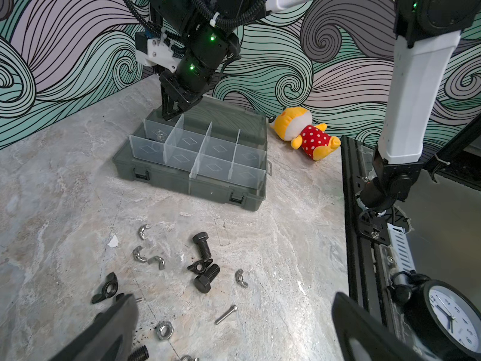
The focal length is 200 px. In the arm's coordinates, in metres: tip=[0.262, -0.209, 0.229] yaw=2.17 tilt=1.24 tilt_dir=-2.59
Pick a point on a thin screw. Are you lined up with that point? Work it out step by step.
Thin screw: at (229, 311)
Spot straight below the gripper: (207, 356)
Offset right in the picture ≈ 0.027 m
Offset up in the picture ≈ 0.049 m
Picture right, in the arm's axes = (cos(yaw), sin(yaw)) = (cos(2.17), sin(2.17)) = (-0.564, 0.826)
Picture up, in the arm's axes = (-sin(yaw), cos(yaw)) = (-0.826, -0.564)
Move = offset right · picture right + offset up · picture up = 0.027 · (-0.564, 0.826) + 0.049 · (-0.826, -0.564) = (-0.056, -0.005) m
Target = tip + move = (0.262, -0.209) + (-0.056, -0.005) = (0.206, -0.214) m
Distance to move = √((-0.056)² + (-0.005)²) = 0.056 m
Lined up (within 0.02 m)? 0.056 ≥ 0.02, so no
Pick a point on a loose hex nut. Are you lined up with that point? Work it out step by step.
Loose hex nut: at (164, 330)
Spot straight below the gripper: (207, 356)
Offset right in the picture ≈ -0.059 m
Offset up in the picture ≈ 0.024 m
Picture right, in the arm's axes = (cos(yaw), sin(yaw)) = (cos(2.17), sin(2.17)) = (-0.564, 0.826)
Picture up, in the arm's axes = (-sin(yaw), cos(yaw)) = (-0.826, -0.564)
Move = offset right · picture right + offset up · picture up = -0.059 · (-0.564, 0.826) + 0.024 · (-0.826, -0.564) = (0.013, -0.062) m
Target = tip + move = (0.262, -0.209) + (0.013, -0.062) = (0.275, -0.271) m
Distance to move = √(0.013² + (-0.062)²) = 0.063 m
Lined up (within 0.02 m)? 0.063 ≥ 0.02, so no
